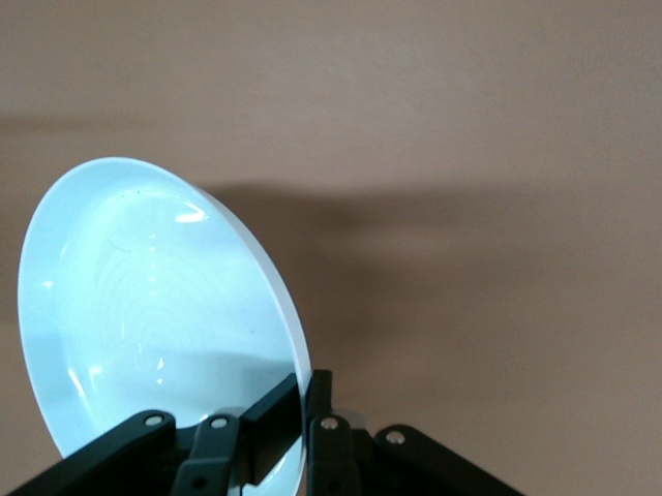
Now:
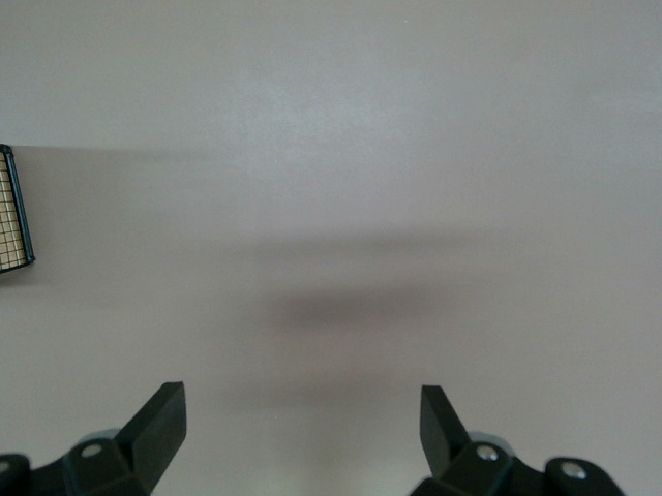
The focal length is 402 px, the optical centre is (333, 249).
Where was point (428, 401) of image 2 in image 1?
on the gripper
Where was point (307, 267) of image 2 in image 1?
hidden
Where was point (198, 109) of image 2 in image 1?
[94, 33]
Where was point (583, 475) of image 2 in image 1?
on the gripper
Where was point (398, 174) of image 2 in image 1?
[457, 153]
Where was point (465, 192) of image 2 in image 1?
[581, 188]
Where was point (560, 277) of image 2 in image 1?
out of view
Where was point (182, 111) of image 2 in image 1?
[68, 37]
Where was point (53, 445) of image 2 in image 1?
out of view
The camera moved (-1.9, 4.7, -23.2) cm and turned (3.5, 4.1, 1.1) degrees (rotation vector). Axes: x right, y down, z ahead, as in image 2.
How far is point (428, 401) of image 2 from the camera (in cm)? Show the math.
Same point in image 1: it moves with the camera, so can't triangulate
Depth by eye ≈ 13.8 cm
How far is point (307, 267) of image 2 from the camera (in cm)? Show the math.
Same point in image 1: hidden, so can't triangulate
Depth by eye ≈ 54.7 cm
